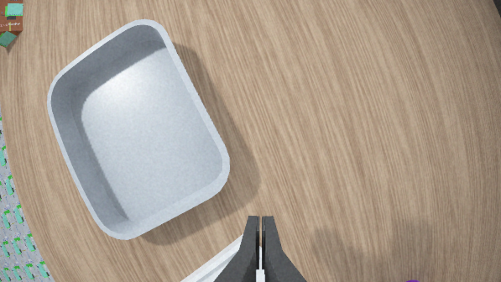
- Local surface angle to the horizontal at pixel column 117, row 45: 90°
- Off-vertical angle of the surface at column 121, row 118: 90°
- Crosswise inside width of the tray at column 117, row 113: 0.106 m
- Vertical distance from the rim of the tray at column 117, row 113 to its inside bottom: 0.030 m
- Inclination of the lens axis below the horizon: 84°
